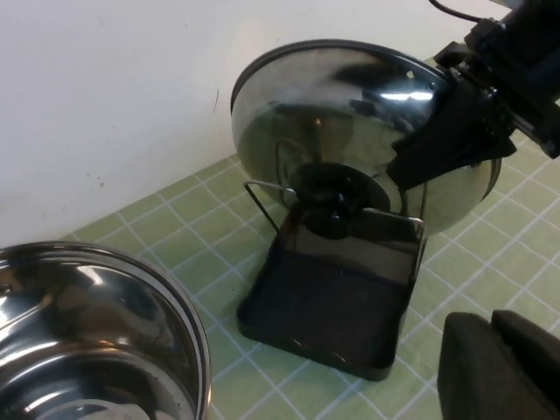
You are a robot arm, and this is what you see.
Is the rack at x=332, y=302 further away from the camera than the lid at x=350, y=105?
Yes
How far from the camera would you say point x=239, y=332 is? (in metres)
0.513 metres
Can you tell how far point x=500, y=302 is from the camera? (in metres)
0.530 metres
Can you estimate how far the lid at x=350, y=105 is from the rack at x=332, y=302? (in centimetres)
23.2 centimetres
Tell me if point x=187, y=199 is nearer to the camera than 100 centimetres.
Yes
